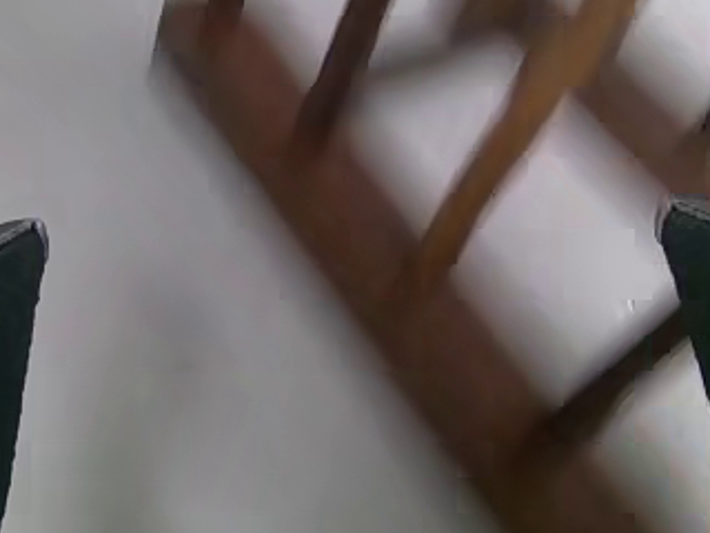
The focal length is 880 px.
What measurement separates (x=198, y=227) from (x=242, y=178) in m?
0.018

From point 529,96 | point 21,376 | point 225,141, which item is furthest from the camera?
point 225,141

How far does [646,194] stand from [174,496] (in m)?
0.148

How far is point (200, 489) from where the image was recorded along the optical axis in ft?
0.501

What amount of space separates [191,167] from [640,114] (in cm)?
11.9

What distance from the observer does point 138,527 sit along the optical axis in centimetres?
14.5

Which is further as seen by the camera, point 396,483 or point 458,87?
point 458,87

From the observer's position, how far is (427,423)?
17.4 cm

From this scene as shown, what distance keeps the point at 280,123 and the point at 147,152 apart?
32 mm

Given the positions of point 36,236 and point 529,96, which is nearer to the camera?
point 36,236

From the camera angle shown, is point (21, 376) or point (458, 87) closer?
point (21, 376)

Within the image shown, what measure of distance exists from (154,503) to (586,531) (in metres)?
0.075

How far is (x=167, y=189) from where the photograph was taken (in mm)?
189

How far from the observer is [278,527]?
0.504 ft

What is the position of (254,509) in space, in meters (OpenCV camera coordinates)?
(-0.018, 0.042, 0.154)

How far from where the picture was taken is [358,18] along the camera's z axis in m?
0.167

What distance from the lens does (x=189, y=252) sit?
0.596ft

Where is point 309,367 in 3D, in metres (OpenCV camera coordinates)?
(-0.009, 0.020, 0.175)

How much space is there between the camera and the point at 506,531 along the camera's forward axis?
166 millimetres

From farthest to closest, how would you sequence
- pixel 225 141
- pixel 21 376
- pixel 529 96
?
pixel 225 141 > pixel 529 96 > pixel 21 376

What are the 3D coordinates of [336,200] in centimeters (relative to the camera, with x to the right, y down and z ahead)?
(-0.4, -1.4, 18.0)

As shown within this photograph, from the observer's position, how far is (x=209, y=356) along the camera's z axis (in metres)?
0.169

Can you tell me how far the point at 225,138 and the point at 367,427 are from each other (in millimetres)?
74
